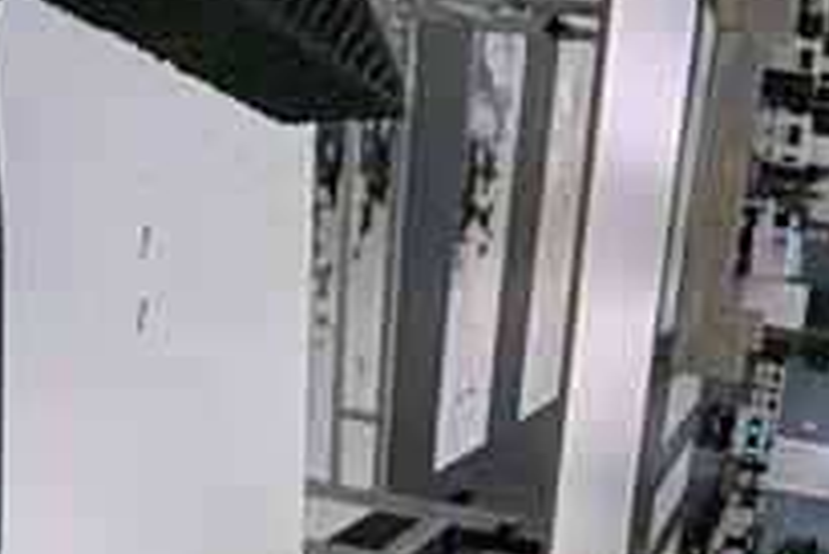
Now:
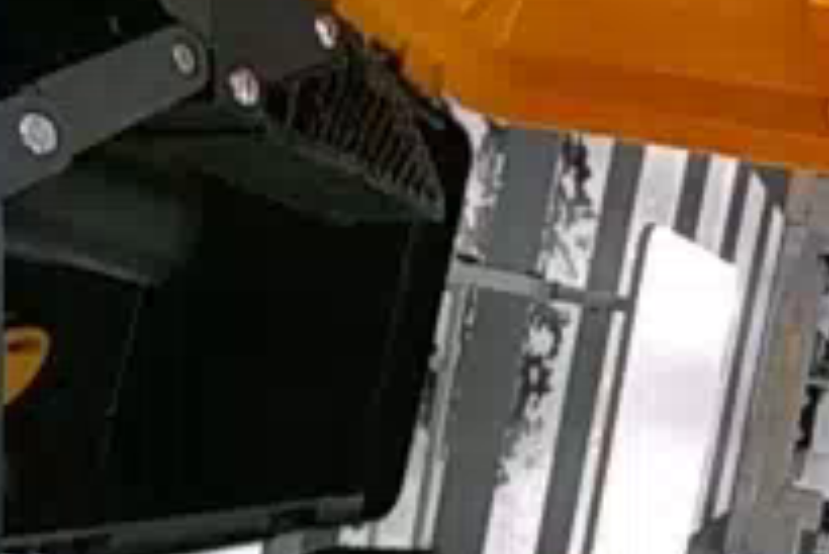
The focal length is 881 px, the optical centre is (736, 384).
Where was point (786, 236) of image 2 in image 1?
[719, 41]
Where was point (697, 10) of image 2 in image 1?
out of view
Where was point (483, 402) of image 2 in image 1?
[432, 178]
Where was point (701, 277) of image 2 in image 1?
out of view
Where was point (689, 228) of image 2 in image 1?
hidden
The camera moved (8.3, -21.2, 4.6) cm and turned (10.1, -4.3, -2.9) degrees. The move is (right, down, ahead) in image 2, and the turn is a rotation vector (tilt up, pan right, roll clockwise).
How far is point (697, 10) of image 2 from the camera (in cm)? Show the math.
Match in image 1: out of view, so can't triangulate
Estimated depth ≈ 32.4 cm
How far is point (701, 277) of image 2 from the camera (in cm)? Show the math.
Match in image 1: out of view, so can't triangulate
Estimated depth ≈ 144.8 cm
